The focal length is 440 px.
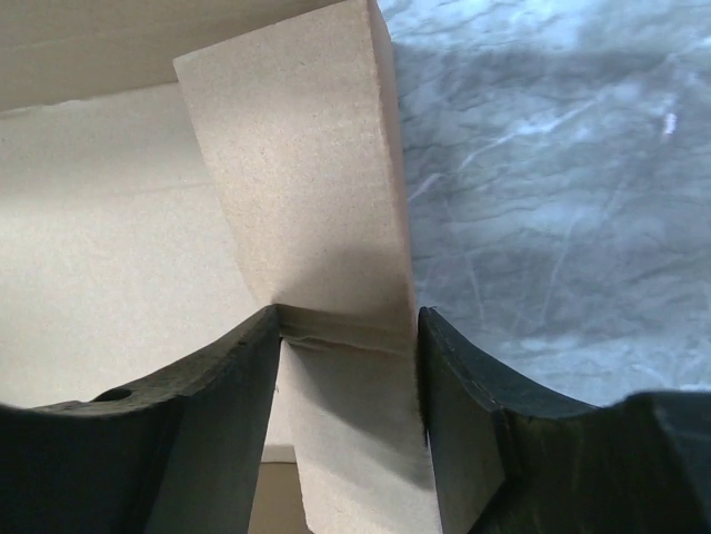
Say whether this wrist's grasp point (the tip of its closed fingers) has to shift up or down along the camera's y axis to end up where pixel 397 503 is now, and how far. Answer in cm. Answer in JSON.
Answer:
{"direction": "down", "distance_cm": 5.8}

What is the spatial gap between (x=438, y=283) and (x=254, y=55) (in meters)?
0.110

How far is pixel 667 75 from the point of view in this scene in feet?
0.494

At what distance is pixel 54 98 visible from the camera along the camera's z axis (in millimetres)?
173

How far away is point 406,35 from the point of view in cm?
15.9

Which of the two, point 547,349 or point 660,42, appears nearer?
point 660,42

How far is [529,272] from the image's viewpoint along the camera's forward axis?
6.90 inches

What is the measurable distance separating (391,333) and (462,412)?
5.5 centimetres

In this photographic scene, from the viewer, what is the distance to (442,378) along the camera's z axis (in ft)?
0.292

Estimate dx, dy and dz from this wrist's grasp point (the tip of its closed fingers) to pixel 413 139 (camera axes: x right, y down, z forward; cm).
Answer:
(2.5, -6.7, 1.9)

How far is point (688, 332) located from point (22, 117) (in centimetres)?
28.7

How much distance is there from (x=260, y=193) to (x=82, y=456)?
0.089 meters

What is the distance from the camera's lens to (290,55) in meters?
0.110

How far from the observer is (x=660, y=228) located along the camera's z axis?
0.164m

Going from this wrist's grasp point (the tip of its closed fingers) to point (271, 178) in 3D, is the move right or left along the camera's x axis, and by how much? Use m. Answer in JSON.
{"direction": "left", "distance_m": 0.021}

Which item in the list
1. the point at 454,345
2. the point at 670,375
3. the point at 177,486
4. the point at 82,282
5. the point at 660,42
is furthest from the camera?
the point at 82,282

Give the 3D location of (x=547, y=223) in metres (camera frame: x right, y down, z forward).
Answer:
(0.071, -0.016, 0.169)

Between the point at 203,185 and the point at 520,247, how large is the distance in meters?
0.130

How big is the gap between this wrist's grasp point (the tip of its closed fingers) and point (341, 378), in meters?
0.021

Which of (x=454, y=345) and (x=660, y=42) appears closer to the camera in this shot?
(x=454, y=345)

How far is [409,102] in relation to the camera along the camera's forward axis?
0.165m

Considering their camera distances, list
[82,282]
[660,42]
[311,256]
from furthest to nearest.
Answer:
[82,282]
[660,42]
[311,256]

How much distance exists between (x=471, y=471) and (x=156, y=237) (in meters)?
0.167

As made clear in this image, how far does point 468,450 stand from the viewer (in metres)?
0.068

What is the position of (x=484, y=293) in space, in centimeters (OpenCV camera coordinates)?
(5.0, 1.2, 18.0)

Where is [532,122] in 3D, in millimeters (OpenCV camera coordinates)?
(63, -52, 161)
